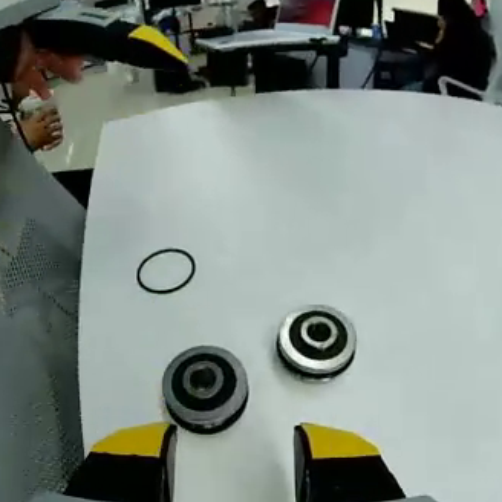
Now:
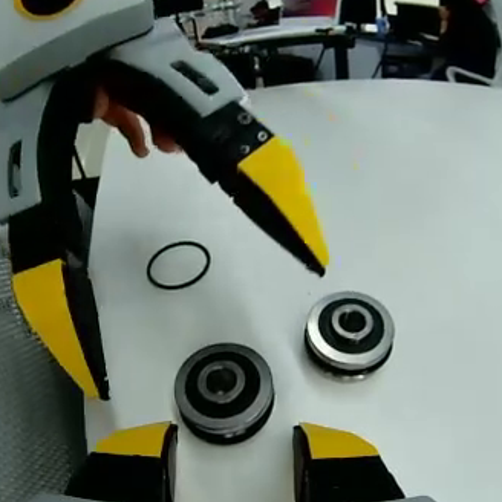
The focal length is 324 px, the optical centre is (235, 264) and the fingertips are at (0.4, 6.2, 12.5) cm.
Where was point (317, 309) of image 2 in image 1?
[289, 319]
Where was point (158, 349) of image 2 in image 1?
[147, 349]
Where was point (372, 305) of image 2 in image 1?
[338, 317]
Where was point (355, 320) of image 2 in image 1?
[321, 331]
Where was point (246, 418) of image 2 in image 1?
[224, 411]
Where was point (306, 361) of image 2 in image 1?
[278, 365]
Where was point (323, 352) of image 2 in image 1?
[293, 358]
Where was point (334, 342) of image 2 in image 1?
[302, 349]
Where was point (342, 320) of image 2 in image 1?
[309, 330]
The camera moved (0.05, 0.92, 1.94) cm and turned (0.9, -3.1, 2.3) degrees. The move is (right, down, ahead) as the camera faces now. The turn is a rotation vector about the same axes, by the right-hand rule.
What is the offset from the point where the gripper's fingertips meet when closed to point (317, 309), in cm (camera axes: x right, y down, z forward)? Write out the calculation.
Same point in image 1: (289, 319)
Lens distortion: small
With the camera's turn undone = (289, 319) rotated by (-0.9, 3.1, -2.3) degrees = (310, 322)
Disparity in y = 322 - 309 = 13 px
Pixels from centre = 322 - 264 = 58 px
Depth = (focal length * move down - pixels from centre * move ahead) / disparity = (324 * 0.92 - 58 * 1.94) / 13 = (298.08 - 112.52) / 13 = 185.56 / 13 = 14.3 cm
Right of the camera: about 3.7 cm
Down from the camera: about 2.1 cm
Offset = (right, down, depth) - fingertips = (3.7, 2.1, 14.3) - (0.4, 6.2, 12.5) = (3.3, -4.1, 1.8) cm
Between the fingers? no
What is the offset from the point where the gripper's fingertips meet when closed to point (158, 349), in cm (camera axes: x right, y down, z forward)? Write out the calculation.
Same point in image 1: (147, 349)
Lens distortion: too large to triangulate
Estimated depth: about 16.4 cm
Right of the camera: about -4.1 cm
Down from the camera: about 4.5 cm
Offset = (right, down, depth) - fingertips = (-4.1, 4.5, 16.4) - (0.4, 6.2, 12.5) = (-4.5, -1.7, 3.9) cm
Between the fingers? no
